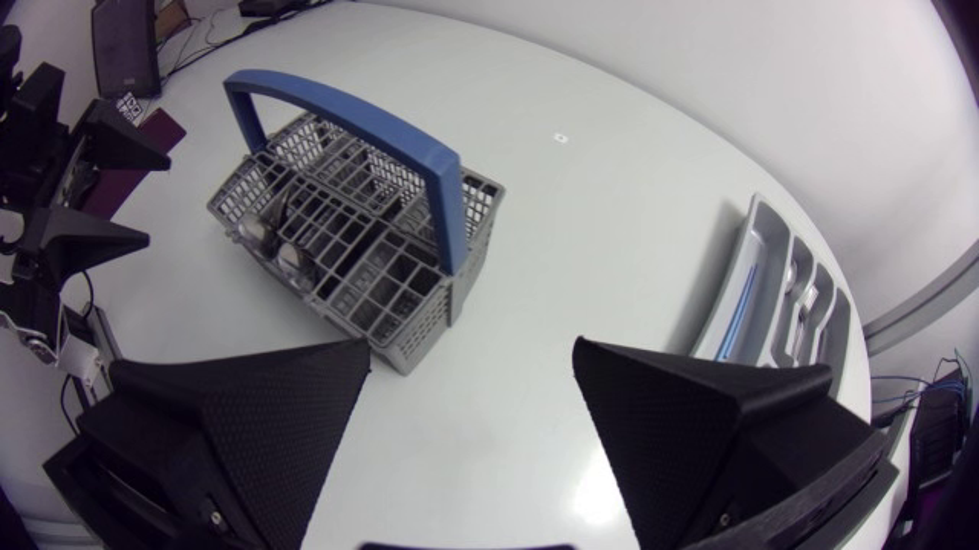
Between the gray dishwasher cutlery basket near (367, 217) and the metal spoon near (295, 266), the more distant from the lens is the gray dishwasher cutlery basket.
